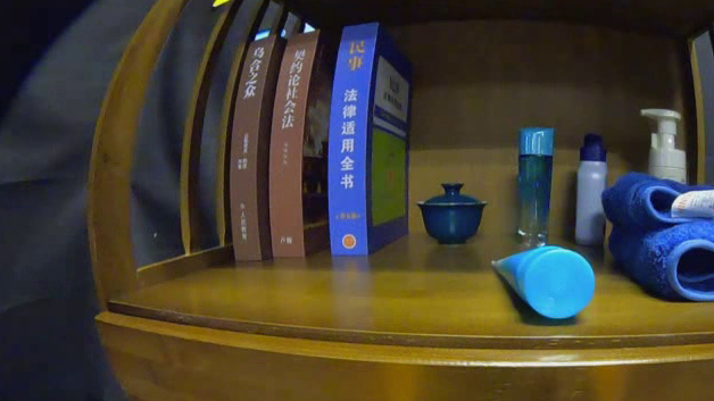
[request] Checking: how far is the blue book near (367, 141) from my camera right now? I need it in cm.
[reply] roughly 35.2 cm
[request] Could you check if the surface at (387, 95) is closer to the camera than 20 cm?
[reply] no
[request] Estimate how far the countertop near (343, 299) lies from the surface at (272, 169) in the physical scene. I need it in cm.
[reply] roughly 21.4 cm
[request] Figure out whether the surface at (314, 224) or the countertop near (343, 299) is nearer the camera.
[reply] the countertop near (343, 299)
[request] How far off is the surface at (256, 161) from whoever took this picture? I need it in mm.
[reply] roughly 361 mm
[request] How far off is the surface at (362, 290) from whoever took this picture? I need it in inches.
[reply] roughly 8.6 in
